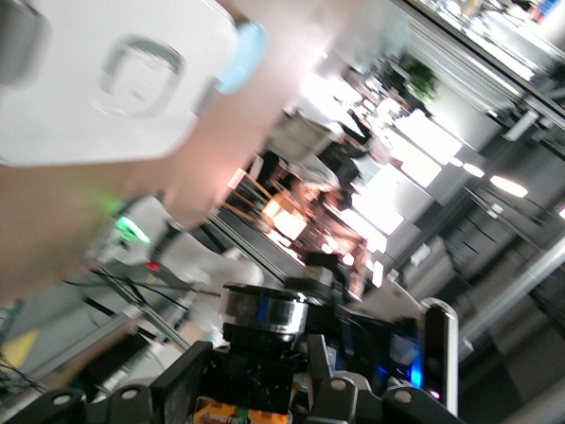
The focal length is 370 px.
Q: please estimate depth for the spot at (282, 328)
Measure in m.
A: 0.147
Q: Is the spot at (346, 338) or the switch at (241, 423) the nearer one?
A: switch at (241, 423)
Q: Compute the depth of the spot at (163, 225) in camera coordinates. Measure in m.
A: 1.010
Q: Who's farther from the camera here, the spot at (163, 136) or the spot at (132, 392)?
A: spot at (163, 136)
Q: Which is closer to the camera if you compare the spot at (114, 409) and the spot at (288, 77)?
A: spot at (114, 409)
